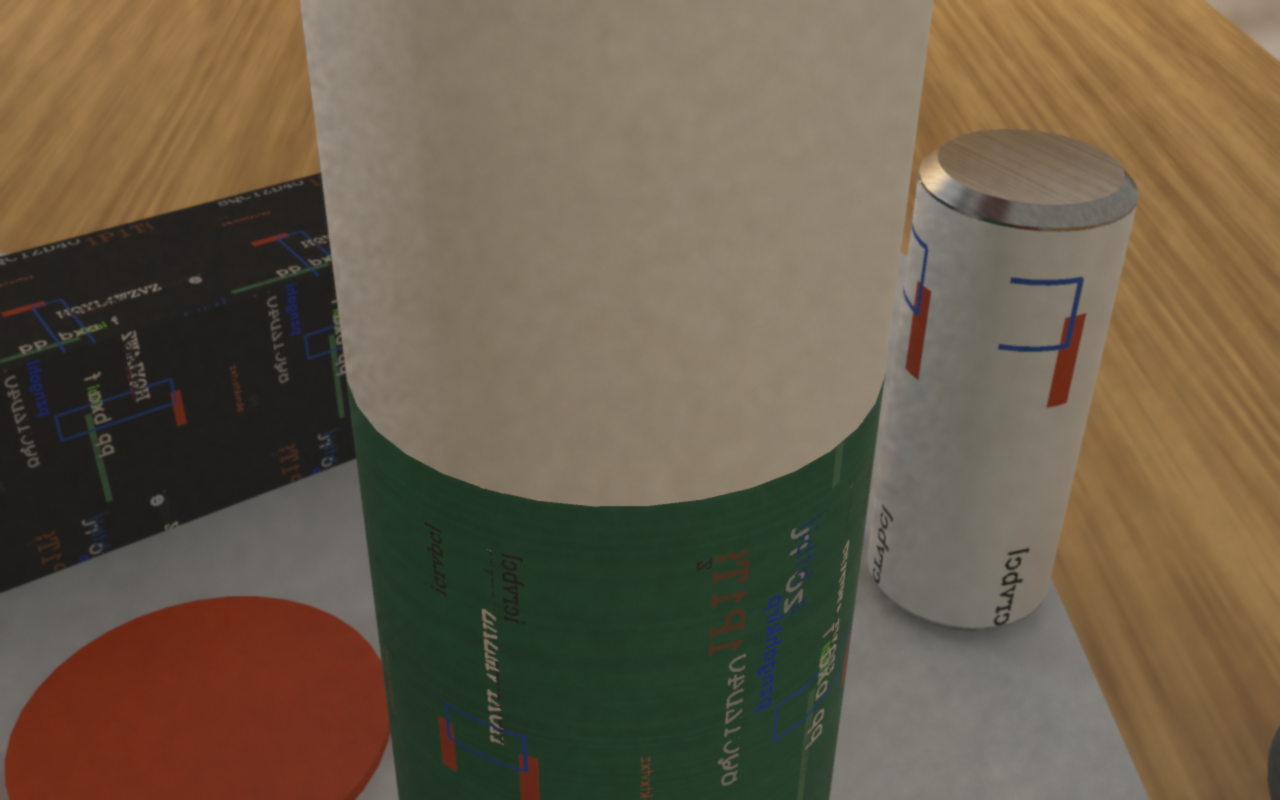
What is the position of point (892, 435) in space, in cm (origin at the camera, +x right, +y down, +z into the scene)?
(6.9, 1.0, 38.0)

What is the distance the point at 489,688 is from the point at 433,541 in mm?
27

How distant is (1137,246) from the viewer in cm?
60.1

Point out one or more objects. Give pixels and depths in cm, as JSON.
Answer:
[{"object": "can", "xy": [994, 370], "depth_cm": 34.5}]

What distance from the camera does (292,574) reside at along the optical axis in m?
0.414

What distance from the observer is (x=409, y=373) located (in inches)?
7.60

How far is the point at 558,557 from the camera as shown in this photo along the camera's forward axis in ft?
0.652

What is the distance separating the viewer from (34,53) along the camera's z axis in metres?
0.781

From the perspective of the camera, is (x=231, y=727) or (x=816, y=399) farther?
(x=231, y=727)

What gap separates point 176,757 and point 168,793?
0.038ft

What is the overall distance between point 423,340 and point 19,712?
0.794ft

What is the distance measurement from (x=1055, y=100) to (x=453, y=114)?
638 mm

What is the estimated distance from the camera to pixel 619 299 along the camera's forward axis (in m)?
0.175

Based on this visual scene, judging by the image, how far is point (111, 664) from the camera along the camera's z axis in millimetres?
376

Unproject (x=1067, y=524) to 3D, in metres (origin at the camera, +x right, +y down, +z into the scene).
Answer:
(0.136, 0.040, 0.441)

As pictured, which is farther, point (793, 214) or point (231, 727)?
point (231, 727)

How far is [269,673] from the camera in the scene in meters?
0.374

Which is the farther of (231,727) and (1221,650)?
(1221,650)
